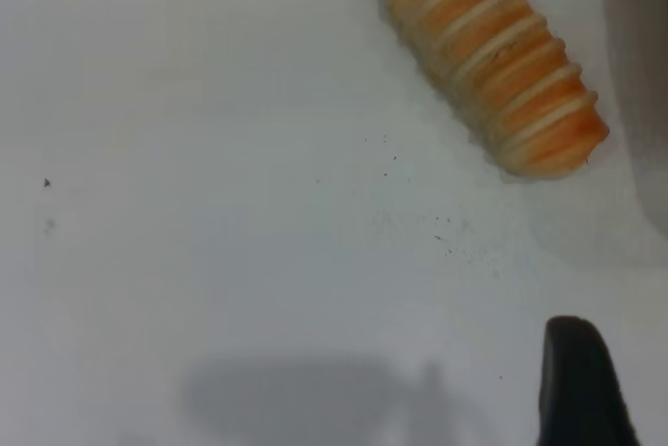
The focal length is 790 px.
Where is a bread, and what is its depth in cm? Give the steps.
Position in the image: (496, 65)
Edge pixels: (439, 91), (541, 16)
Apparent size = sqrt((541 - 439)**2 + (91 - 16)**2) = 127 px
True size ~ 6.4 cm
Distance from the camera = focal length * true size / apparent size = 790 * 6.4 / 127 = 39.8 cm
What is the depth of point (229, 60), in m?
0.41
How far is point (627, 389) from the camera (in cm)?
40.0
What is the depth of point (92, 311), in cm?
37.7
